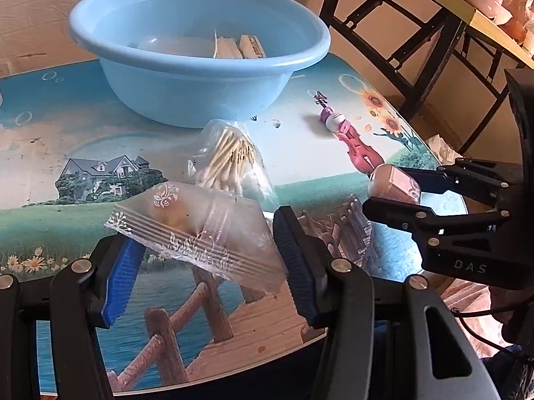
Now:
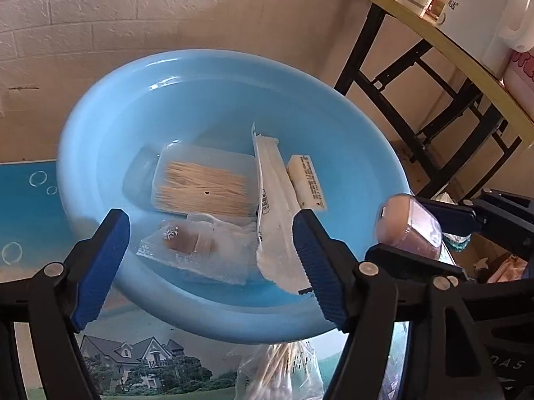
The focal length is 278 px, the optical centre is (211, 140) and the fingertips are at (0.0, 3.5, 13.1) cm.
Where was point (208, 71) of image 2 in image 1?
out of view
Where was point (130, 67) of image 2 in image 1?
out of view
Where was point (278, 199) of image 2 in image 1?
[227, 56]
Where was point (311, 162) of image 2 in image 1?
[258, 39]
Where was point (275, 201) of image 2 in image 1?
[225, 57]
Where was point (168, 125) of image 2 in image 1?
[147, 30]
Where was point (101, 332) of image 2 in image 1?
[84, 154]
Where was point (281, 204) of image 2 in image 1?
[229, 57]
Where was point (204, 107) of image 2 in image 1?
[175, 16]
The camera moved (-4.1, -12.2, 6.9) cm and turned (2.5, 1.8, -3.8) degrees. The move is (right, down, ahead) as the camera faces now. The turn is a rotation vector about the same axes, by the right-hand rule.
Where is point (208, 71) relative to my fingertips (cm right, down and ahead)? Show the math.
Same point in image 1: out of view, so can't triangulate
Depth ≈ 27.1 cm
Right of the camera ≈ -0.3 cm
Down from the camera ≈ -6.9 cm
From the fingertips = (right, down, depth) - fingertips = (-0.3, -6.9, 27.1) - (0.0, 3.5, 13.1) = (-0.3, -10.4, 14.0) cm
Is that point where the fingertips would close? no
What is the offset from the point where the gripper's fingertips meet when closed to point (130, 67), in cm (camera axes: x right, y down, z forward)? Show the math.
Same point in image 1: out of view, so can't triangulate
Depth ≈ 22.3 cm
Right of the camera ≈ -6.9 cm
Down from the camera ≈ -6.2 cm
From the fingertips = (right, down, depth) - fingertips = (-6.9, -6.2, 22.3) - (0.0, 3.5, 13.1) = (-6.9, -9.7, 9.2) cm
Is that point where the fingertips would close? no
